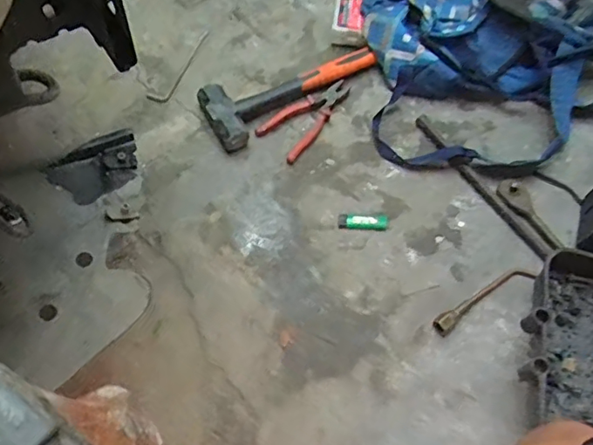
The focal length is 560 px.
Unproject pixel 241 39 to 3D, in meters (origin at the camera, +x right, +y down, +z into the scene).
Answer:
(-0.106, -0.356, 1.092)

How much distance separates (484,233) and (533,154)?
208 millimetres

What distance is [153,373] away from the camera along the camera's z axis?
804 millimetres

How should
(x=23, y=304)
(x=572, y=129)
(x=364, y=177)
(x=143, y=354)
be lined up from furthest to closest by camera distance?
1. (x=572, y=129)
2. (x=364, y=177)
3. (x=143, y=354)
4. (x=23, y=304)

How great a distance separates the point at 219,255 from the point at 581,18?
89.2 cm

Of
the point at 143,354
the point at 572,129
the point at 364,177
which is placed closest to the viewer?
the point at 143,354

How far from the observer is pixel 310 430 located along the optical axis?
795 millimetres

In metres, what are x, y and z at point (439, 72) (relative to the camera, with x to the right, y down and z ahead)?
(0.267, -0.278, 1.049)

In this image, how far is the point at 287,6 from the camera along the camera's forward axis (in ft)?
3.656

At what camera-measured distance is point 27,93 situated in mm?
720

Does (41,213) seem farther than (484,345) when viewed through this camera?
No

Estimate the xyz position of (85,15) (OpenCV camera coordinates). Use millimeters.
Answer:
(-249, -244, 657)

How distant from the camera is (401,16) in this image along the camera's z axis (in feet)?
3.442

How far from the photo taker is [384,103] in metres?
1.042

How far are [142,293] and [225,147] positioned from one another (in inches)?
16.20

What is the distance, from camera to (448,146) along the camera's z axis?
3.411 ft

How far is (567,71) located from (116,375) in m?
1.014

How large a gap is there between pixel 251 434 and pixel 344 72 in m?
0.672

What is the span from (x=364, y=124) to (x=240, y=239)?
0.320 m

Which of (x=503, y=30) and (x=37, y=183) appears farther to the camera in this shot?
(x=503, y=30)

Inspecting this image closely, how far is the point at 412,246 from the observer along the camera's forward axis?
932 mm

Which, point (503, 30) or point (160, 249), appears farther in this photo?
point (503, 30)

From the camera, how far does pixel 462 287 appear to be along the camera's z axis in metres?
0.912
